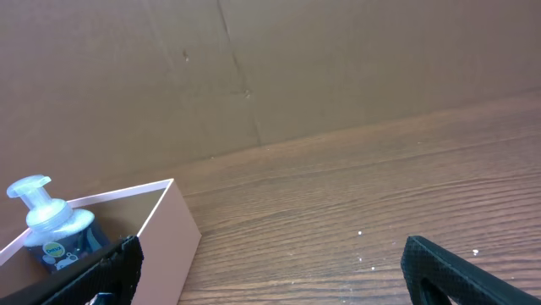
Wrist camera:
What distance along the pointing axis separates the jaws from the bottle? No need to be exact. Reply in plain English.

Roughly 186 mm ahead of the tips.

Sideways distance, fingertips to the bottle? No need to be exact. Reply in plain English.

249 mm to the left, approximately.

